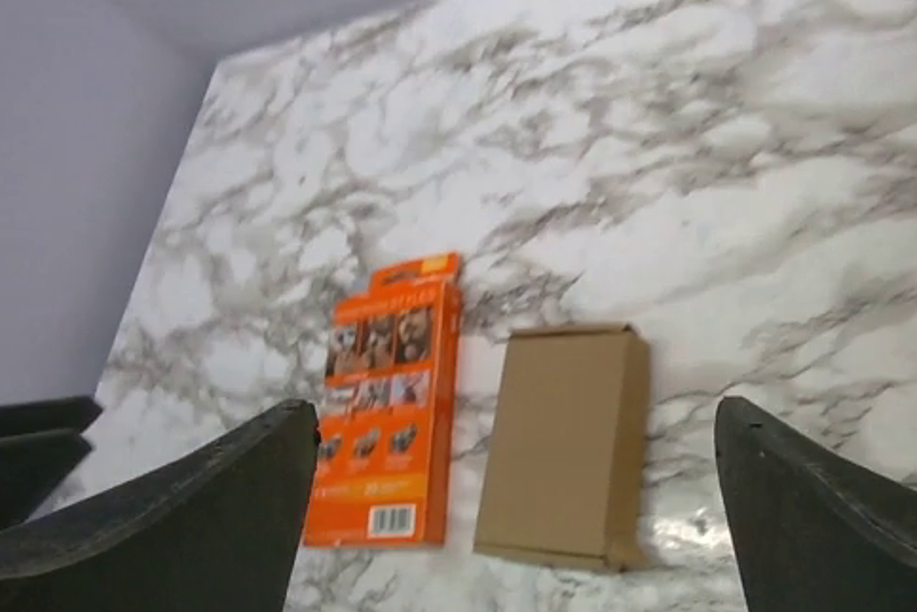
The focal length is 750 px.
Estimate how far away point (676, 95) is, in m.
0.498
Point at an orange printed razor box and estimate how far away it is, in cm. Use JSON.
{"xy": [378, 493], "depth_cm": 46.8}
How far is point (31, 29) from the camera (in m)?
0.706
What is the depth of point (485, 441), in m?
0.472
